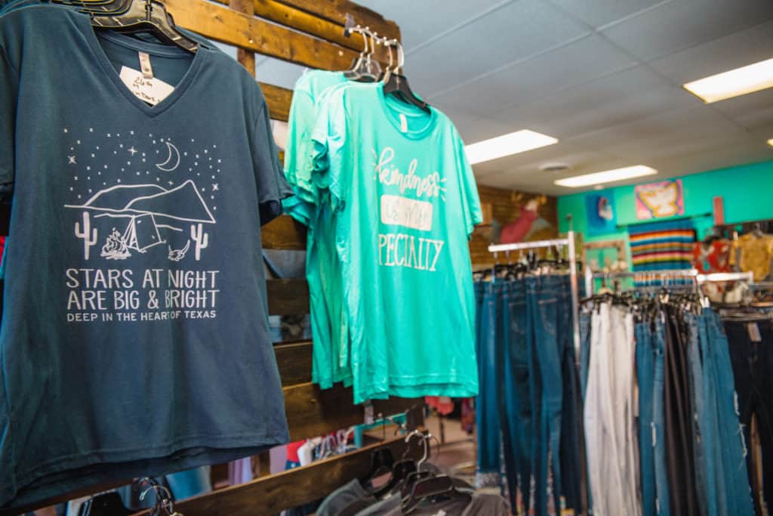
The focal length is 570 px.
What's the distance from my viewpoint to the mint green t-shirt @ x=401, y=243? Round it. Spell it out.
One hundred thirty centimetres.
Work out how far the black plastic hanger @ x=401, y=82 is from the mint green t-shirt @ x=401, y=243. Round it. Spell it out.
Forty-one centimetres.
how far apart the white neck tag @ x=146, y=86 and pixel x=120, y=284
Round it. Spell it out.
Thirty-five centimetres.
